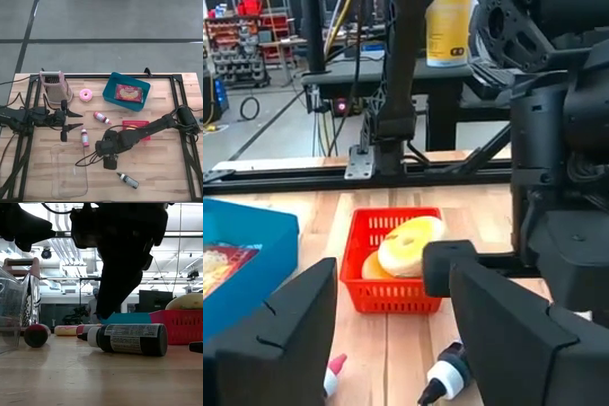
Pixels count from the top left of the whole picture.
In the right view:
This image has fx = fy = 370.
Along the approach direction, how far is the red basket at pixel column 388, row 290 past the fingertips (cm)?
~22.7 centimeters
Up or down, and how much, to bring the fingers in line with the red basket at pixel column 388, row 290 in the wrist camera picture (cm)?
down by 15.4 centimeters
